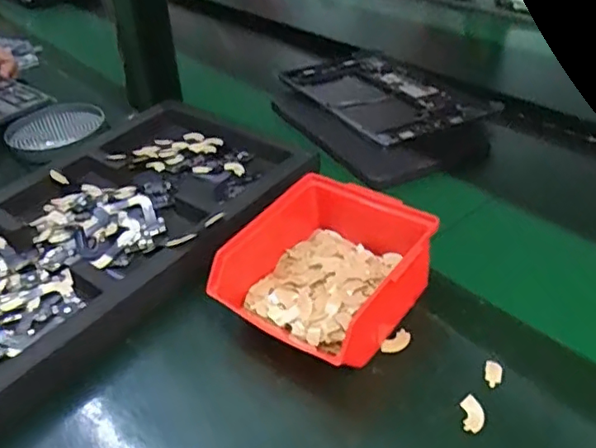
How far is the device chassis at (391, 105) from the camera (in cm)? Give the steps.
Edges: (279, 75), (504, 107)
Physical span ≈ 28.1 cm
Apparent span = sqrt((504 - 279)^2 + (107 - 75)^2) = 227 px
Focal length ≈ 580 px
Depth = focal length * physical span / apparent span = 580 * 28.1 / 227 = 71.8 cm
